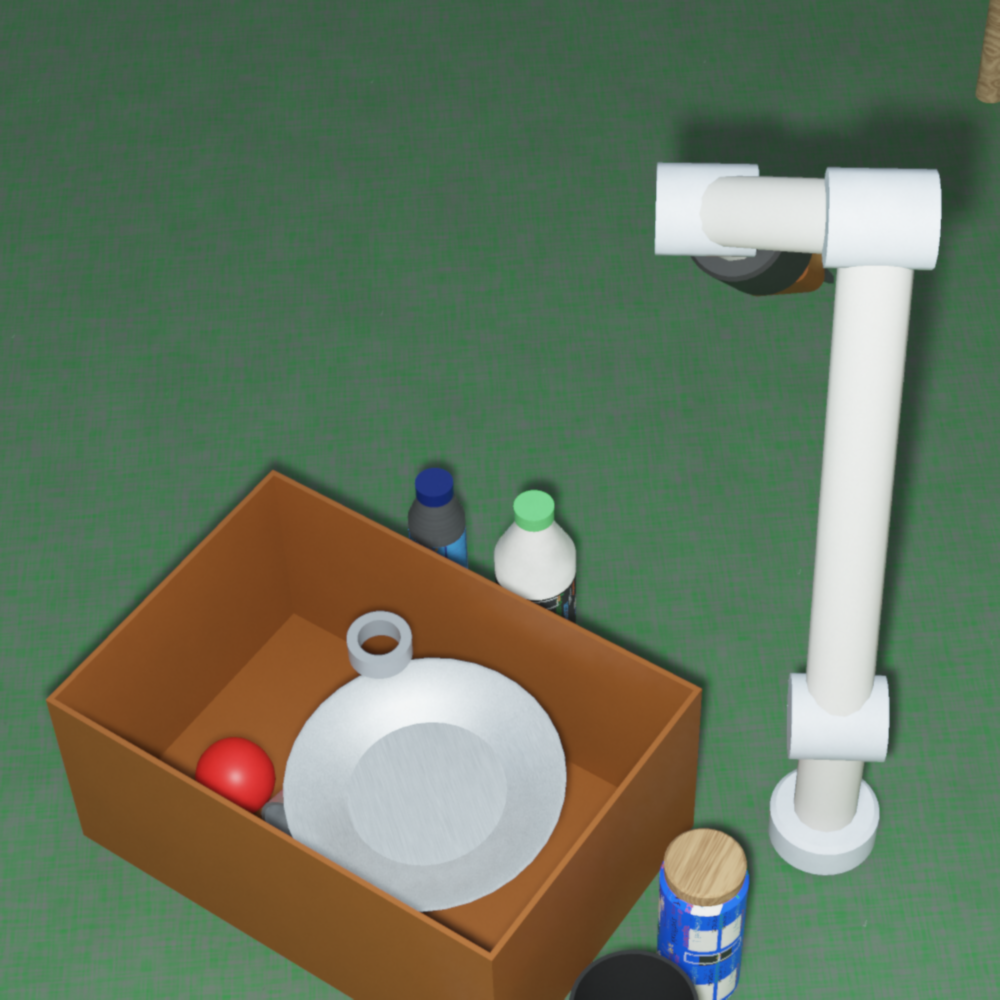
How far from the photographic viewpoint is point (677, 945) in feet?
5.408

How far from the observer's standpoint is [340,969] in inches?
66.82

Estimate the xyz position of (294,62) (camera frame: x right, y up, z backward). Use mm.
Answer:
(-207, 441, -2428)

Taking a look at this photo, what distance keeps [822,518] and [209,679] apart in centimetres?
54.0

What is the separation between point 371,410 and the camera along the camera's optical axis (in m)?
2.104

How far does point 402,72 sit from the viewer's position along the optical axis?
2.413m

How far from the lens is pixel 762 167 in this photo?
90.68 inches

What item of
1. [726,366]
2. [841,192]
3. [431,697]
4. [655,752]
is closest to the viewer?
[841,192]

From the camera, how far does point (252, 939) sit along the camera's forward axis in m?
1.754

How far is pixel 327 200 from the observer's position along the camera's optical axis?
90.09 inches

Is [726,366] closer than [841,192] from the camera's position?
No

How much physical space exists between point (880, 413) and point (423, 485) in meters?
0.459

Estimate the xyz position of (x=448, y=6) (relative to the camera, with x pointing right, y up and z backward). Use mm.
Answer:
(-53, 509, -2483)

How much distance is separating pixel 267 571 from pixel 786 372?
52.3cm

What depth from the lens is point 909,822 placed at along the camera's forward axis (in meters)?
1.806

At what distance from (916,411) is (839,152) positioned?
1.136 feet

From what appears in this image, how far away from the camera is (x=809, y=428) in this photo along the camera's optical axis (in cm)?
207.6

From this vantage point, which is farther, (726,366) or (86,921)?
(726,366)

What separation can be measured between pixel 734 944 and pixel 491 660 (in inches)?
11.72

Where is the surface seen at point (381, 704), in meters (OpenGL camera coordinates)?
(-0.087, -0.150, -1.766)

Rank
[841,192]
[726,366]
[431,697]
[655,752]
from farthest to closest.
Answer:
[726,366] > [431,697] > [655,752] > [841,192]

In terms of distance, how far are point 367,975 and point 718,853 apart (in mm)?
263
